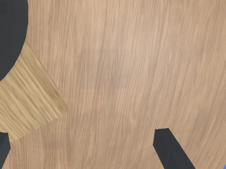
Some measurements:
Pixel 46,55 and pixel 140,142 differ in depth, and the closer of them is pixel 46,55.
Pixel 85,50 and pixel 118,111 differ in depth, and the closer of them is pixel 85,50.
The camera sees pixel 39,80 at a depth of 30 cm.
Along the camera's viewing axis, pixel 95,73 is 33 cm out.
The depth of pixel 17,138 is 33 cm.
